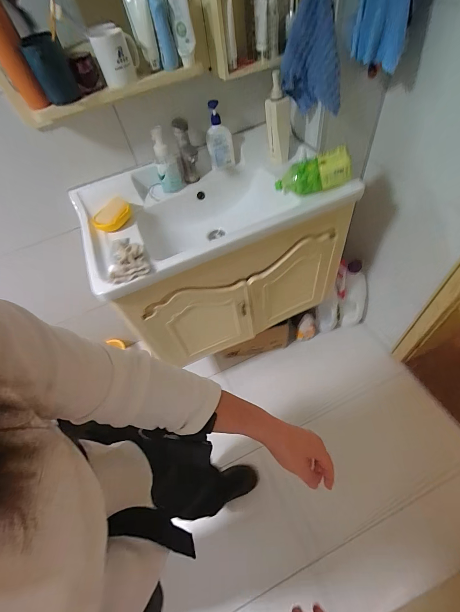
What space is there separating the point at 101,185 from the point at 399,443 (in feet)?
5.212

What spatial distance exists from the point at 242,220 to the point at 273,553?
1.261 m

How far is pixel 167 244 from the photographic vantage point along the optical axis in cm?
106.1

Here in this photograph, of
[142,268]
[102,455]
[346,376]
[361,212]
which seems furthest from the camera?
[346,376]

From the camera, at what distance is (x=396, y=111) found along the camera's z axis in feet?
3.026

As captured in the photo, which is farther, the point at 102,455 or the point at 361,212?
the point at 361,212

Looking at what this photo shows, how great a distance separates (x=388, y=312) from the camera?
1348 mm

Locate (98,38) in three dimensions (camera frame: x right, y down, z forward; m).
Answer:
(-0.320, -0.655, 0.670)

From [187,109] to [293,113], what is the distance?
13.60 inches

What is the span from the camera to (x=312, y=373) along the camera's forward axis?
58.74 inches

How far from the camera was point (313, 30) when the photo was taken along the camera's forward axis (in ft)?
2.278

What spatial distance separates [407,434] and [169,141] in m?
1.538

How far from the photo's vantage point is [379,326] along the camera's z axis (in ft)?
4.531

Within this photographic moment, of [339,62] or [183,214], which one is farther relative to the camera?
[183,214]

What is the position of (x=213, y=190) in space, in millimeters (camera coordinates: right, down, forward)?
(-60, -430, 1021)

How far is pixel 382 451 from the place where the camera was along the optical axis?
48.24 inches

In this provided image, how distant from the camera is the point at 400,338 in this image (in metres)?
1.275

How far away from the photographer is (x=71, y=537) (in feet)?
0.733

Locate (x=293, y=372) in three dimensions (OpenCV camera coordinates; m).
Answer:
(0.353, 0.373, 1.528)

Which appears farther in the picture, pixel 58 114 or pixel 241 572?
pixel 241 572

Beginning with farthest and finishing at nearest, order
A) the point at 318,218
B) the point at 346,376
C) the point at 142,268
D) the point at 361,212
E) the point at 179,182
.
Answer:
the point at 346,376, the point at 361,212, the point at 179,182, the point at 318,218, the point at 142,268

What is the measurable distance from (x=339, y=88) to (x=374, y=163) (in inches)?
16.19

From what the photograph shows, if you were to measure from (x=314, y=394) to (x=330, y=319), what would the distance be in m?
0.410
